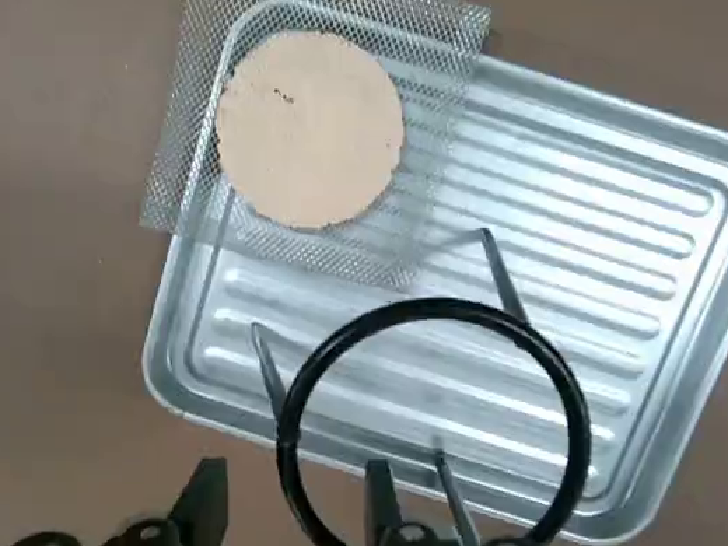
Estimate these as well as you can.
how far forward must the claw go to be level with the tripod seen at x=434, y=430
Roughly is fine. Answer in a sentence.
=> The along-axis distance from the fingertips to the tripod seen at x=434, y=430 works out to 0.11 m.
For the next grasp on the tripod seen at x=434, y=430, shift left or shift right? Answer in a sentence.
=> Relative to my fingers, the tripod seen at x=434, y=430 is on my right.
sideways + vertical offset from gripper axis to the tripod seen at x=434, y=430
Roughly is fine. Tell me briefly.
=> You'd move 0.06 m to the right and 0.02 m down.
